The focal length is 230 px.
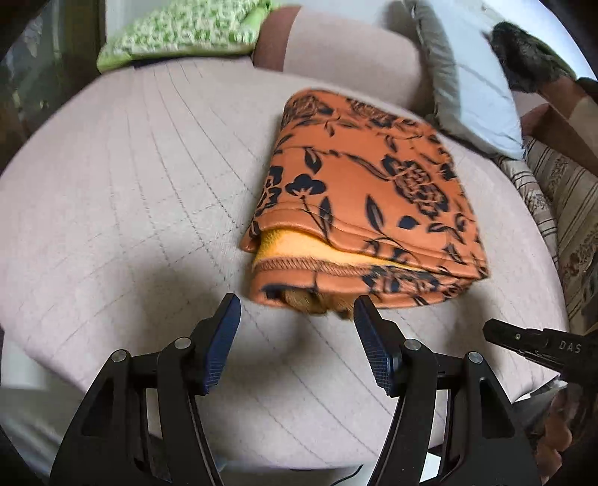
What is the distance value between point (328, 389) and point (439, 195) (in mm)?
211

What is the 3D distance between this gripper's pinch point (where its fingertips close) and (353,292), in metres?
0.04

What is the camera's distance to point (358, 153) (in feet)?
0.69

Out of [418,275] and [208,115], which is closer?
[418,275]

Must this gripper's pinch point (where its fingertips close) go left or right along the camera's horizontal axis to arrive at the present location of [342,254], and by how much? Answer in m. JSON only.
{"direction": "right", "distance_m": 0.031}

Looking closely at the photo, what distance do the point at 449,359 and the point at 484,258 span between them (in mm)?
178

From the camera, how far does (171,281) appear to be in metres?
0.16

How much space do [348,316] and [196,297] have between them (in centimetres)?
11.8

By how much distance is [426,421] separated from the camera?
4.2 cm

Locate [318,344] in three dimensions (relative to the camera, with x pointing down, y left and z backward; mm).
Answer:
(75, -16, -159)

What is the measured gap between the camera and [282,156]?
0.595ft

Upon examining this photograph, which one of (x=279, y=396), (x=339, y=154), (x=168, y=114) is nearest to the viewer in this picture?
(x=279, y=396)

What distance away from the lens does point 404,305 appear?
18.2 cm

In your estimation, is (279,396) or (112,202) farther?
(112,202)

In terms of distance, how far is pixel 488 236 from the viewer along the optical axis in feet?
0.93

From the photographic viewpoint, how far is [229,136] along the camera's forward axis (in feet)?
0.89

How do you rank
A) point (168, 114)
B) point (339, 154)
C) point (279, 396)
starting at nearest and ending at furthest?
point (279, 396) → point (339, 154) → point (168, 114)

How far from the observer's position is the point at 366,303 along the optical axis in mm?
106

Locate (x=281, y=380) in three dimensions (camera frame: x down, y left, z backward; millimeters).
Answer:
(96, 10, -142)

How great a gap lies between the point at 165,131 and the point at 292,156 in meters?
0.22

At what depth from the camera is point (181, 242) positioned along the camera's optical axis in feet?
0.59

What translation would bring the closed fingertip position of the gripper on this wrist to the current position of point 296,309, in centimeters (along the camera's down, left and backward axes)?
(1.5, 0.0, -3.9)

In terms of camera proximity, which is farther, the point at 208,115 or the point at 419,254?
the point at 208,115

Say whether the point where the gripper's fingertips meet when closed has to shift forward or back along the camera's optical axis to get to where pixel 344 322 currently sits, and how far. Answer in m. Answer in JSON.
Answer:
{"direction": "forward", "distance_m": 0.041}

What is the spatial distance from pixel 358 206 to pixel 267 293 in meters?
0.09

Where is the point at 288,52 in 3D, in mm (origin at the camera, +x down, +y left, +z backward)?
(-511, 22, -461)

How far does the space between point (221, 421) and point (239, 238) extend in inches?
5.79
